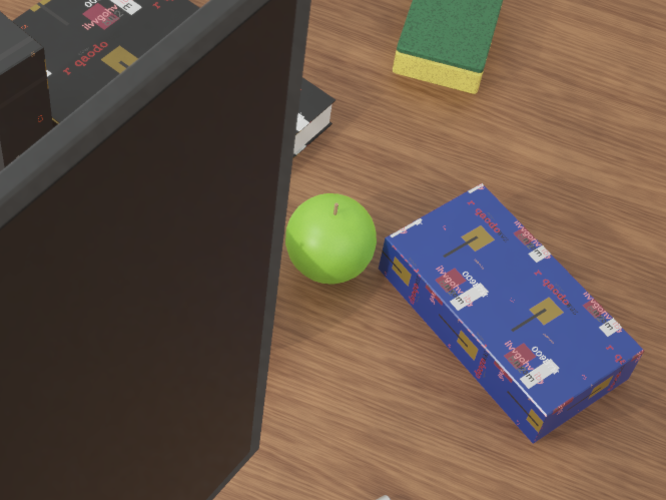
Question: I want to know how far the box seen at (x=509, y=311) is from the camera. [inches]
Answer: 33.9 inches

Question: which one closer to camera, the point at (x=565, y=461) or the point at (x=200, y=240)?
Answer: the point at (x=200, y=240)

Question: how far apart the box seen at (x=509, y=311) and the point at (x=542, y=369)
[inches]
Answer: 1.8 inches

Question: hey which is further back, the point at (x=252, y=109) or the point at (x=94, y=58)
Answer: the point at (x=94, y=58)

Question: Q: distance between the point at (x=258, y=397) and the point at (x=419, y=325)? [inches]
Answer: 11.0 inches

